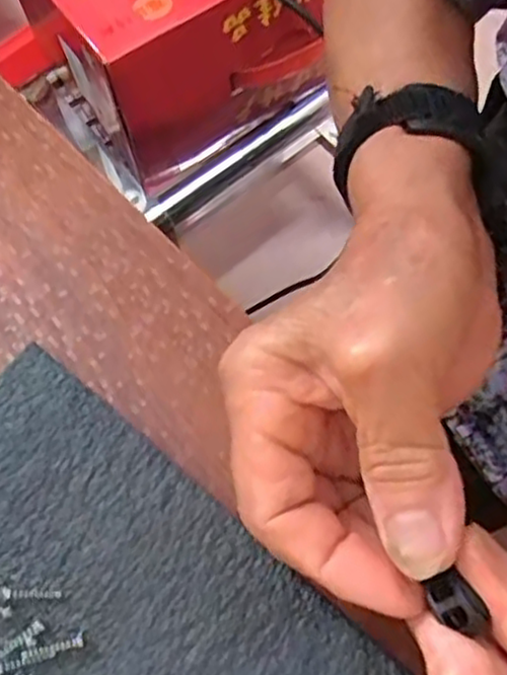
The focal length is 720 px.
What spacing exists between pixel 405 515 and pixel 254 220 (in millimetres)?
749

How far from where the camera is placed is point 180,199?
58.5 cm

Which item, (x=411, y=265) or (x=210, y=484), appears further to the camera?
(x=210, y=484)

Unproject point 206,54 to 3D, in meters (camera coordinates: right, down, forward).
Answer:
(-0.033, -0.199, 0.492)

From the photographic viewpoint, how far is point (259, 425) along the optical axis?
20.3 centimetres

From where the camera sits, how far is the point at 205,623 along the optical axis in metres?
0.242

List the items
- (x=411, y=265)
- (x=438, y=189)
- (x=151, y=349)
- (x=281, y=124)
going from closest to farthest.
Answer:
(x=411, y=265) → (x=438, y=189) → (x=151, y=349) → (x=281, y=124)

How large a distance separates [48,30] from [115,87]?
46.5cm

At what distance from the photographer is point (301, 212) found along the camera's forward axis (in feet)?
3.062

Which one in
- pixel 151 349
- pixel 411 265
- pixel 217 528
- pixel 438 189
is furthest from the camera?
pixel 151 349

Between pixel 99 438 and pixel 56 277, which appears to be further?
pixel 56 277

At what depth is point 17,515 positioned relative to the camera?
25.9 cm

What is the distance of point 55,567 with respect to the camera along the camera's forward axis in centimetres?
25.2

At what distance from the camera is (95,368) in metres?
0.295

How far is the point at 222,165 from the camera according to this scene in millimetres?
593

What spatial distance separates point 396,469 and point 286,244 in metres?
0.737

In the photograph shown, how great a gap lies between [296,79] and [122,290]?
0.332 meters

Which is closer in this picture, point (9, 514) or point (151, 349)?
point (9, 514)

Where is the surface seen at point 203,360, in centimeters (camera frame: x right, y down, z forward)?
(-2.0, 0.9, 29.1)

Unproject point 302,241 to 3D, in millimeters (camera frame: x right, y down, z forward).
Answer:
(62, -122, 915)

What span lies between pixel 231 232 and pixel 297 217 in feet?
0.297

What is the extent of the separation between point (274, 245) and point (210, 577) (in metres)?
0.700

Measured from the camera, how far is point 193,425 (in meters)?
0.281
